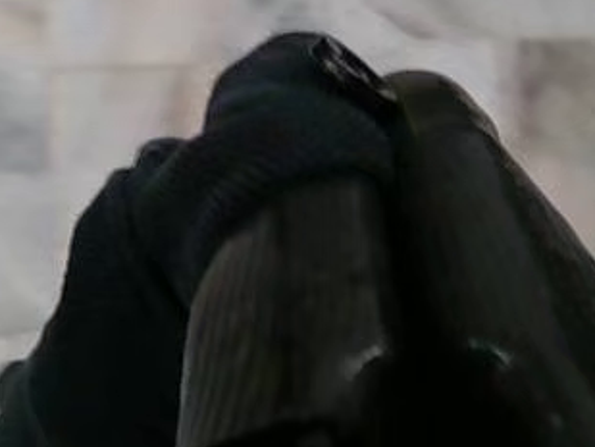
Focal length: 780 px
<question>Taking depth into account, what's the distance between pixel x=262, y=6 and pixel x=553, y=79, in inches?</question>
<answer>14.8 inches</answer>
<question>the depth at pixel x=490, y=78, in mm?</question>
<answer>967 millimetres</answer>
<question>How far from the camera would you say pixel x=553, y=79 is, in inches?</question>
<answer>38.5 inches</answer>
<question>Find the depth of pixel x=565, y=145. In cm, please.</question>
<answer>94.1 centimetres</answer>
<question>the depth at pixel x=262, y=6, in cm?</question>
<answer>96.9 centimetres</answer>
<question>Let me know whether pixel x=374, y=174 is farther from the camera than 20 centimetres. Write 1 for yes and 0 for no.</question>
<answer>0</answer>
